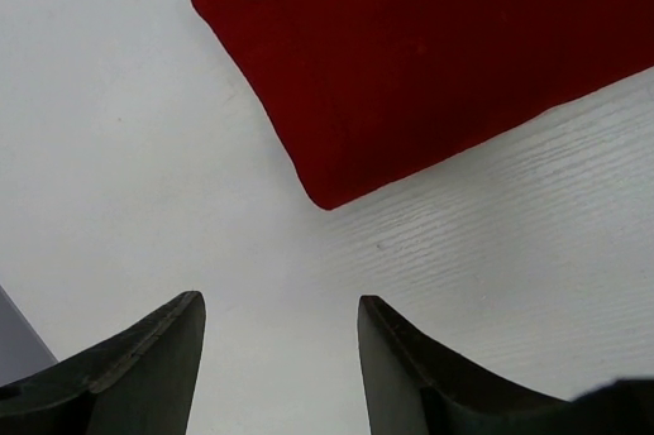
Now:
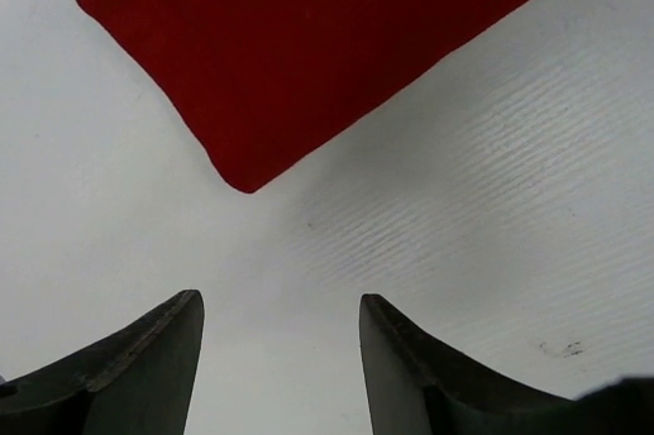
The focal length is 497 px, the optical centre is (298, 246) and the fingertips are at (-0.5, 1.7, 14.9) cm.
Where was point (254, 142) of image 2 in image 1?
[343, 162]
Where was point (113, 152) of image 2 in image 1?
[194, 147]
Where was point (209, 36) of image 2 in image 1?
[317, 54]
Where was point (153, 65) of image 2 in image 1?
[255, 73]
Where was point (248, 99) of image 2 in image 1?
[344, 121]
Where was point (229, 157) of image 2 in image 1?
[315, 174]
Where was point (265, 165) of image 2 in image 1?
[348, 185]
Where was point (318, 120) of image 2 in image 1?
[410, 151]
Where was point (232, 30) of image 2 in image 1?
[341, 53]
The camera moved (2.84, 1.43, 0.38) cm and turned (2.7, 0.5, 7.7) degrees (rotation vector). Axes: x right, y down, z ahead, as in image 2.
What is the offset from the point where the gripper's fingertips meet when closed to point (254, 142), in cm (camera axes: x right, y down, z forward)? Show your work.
Match in image 1: (343, 162)
Lens distortion: small
With the camera's turn undone = (343, 162) rotated by (-2.7, -0.5, -7.7) degrees = (328, 181)
Parallax in x = 328 - 254 = 74 px
Pixels from centre = 328 - 298 = 30 px
Depth = (focal length * move right - pixels from centre * move ahead) / parallax = (497 * 2.84 - 30 * 0.38) / 74 = (1411.48 - 11.4) / 74 = 1400.08 / 74 = 18.9 cm
Right of the camera = (x - centre x) * depth / focal length = (254 - 298) * 18.9 / 497 = -1.7 cm
Down from the camera = (y - centre y) * depth / focal length = (142 - 246) * 18.9 / 497 = -4.0 cm
From the fingertips = (right, down, depth) - fingertips = (-1.7, -4.0, 18.9) - (-0.5, 1.7, 14.9) = (-1.2, -5.7, 4.0) cm
Between the fingers? no
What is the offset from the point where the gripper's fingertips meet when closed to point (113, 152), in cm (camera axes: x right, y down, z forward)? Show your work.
Match in image 1: (194, 147)
Lens distortion: small
With the camera's turn undone = (194, 147) rotated by (-2.7, -0.5, -7.7) degrees = (180, 186)
Parallax in x = 180 - 113 = 67 px
Pixels from centre = 180 - 298 = -118 px
Depth = (focal length * move right - pixels from centre * move ahead) / parallax = (497 * 2.84 - (-118) * 0.38) / 67 = (1411.48 - (-44.84)) / 67 = 1456.32 / 67 = 21.7 cm
Right of the camera = (x - centre x) * depth / focal length = (113 - 298) * 21.7 / 497 = -8.1 cm
Down from the camera = (y - centre y) * depth / focal length = (152 - 246) * 21.7 / 497 = -4.1 cm
From the fingertips = (right, down, depth) - fingertips = (-8.1, -4.1, 21.7) - (-0.5, 1.7, 14.9) = (-7.6, -5.8, 6.8) cm
Between the fingers? no
